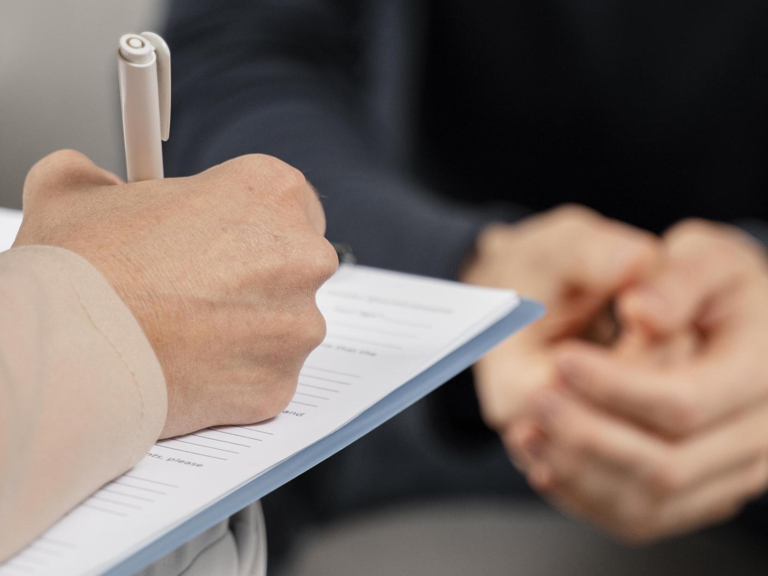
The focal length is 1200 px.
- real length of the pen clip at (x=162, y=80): 3.6 cm
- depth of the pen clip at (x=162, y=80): 40.1 cm
